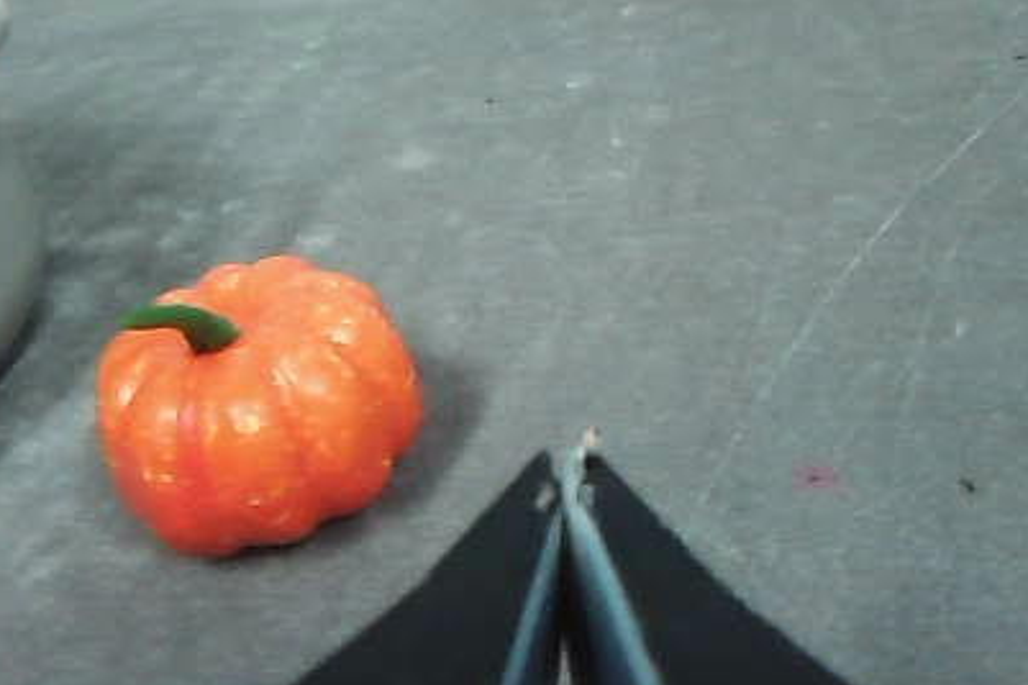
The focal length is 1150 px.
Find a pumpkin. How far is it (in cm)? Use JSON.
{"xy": [257, 396], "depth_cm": 27.6}
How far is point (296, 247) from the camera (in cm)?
43.0
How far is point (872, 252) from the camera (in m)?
0.372
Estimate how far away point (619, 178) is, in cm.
43.8
